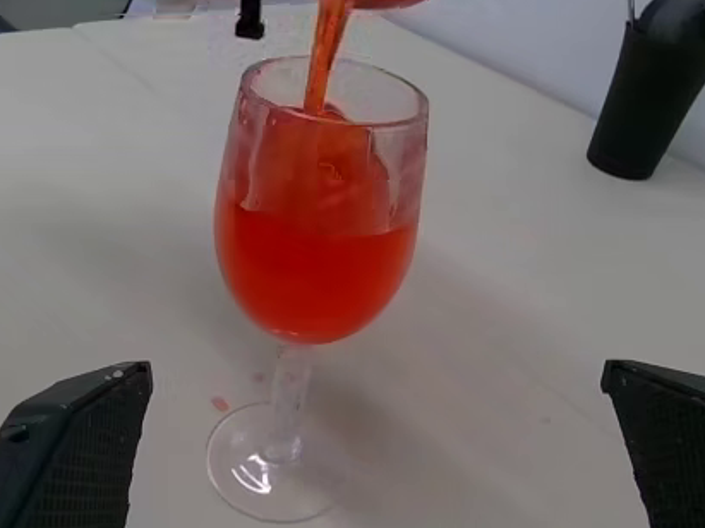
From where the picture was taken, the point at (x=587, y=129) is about 0.70 m away.
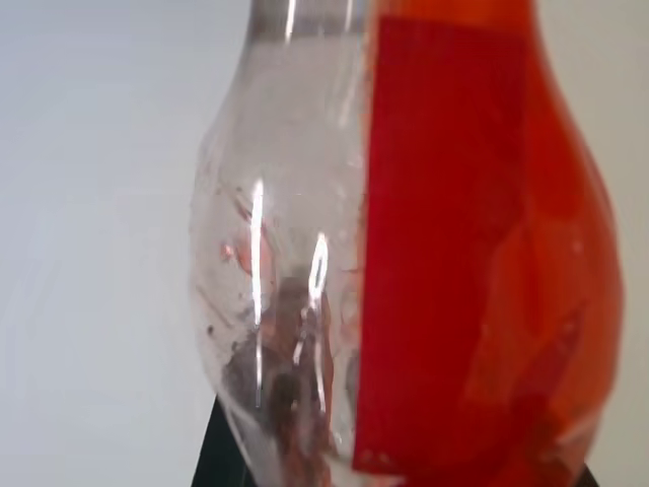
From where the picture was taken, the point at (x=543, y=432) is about 0.09 m away.
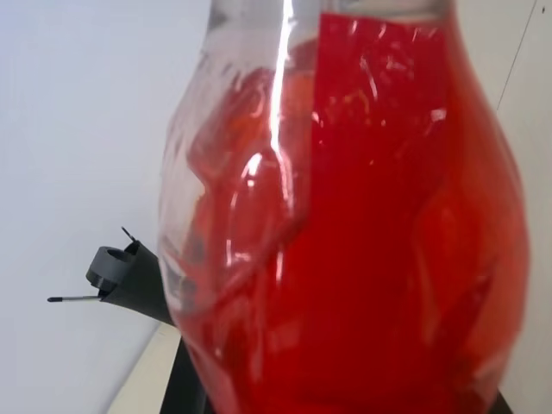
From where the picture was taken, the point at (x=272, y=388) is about 0.08 m away.
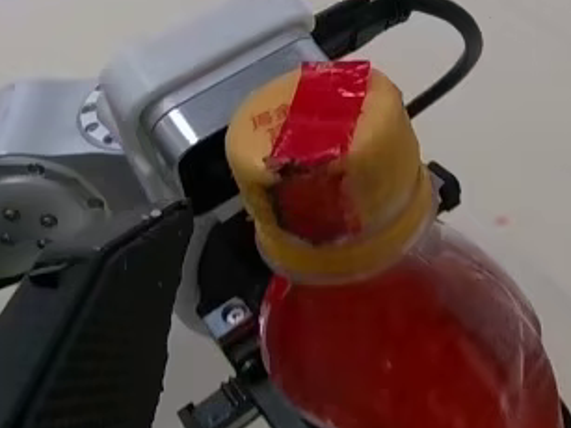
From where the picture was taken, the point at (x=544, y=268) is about 0.34 m away.
